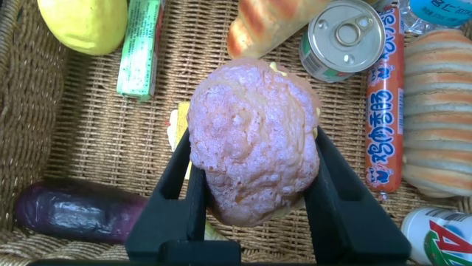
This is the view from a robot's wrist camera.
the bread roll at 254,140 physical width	4.3 cm.
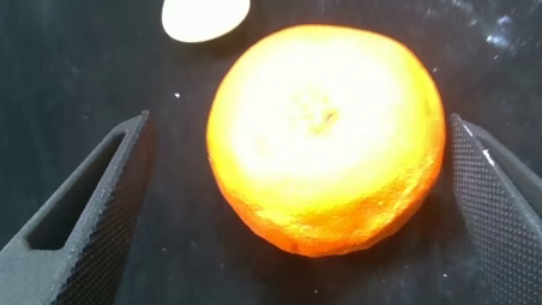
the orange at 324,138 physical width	6.9 cm.
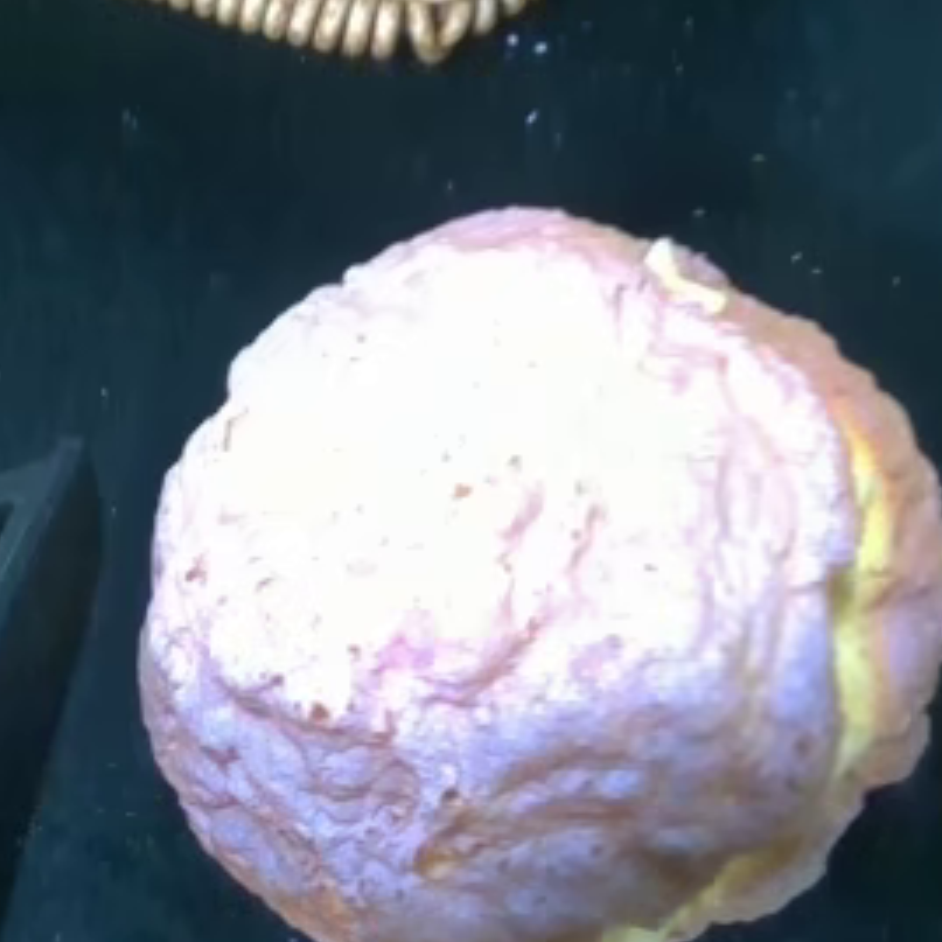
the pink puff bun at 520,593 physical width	6.5 cm.
